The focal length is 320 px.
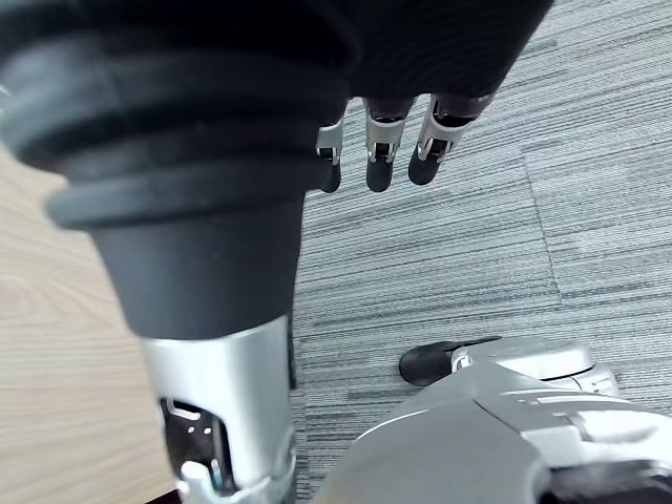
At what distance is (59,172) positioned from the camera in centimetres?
5.0

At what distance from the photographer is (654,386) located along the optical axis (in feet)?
1.501

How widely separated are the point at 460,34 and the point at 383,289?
59.2cm

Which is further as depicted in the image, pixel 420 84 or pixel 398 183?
pixel 398 183

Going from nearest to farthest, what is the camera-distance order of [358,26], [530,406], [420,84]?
1. [358,26]
2. [420,84]
3. [530,406]

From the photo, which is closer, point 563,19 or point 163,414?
point 163,414

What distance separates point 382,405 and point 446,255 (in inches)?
12.14

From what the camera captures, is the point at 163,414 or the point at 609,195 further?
the point at 609,195

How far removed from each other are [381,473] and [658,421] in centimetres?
9.7

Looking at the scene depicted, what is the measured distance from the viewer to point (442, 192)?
649mm

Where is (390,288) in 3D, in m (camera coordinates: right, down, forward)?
(0.126, 0.048, 0.635)

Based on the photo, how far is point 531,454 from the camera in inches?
3.53

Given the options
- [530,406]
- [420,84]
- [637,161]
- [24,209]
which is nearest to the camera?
[420,84]

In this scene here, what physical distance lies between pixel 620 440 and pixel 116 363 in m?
0.479

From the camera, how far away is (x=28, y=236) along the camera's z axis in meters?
0.339

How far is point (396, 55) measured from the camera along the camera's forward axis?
66 millimetres

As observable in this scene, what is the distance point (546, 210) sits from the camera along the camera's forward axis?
1.877ft

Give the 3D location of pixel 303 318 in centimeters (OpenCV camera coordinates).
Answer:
(-5.1, 11.8, 68.5)

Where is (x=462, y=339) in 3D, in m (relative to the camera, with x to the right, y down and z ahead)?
(0.242, 0.135, 0.566)

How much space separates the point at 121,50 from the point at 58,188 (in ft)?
1.496

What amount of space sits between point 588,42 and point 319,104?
88.0 centimetres

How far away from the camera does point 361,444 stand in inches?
4.35

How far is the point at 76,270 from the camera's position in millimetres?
379
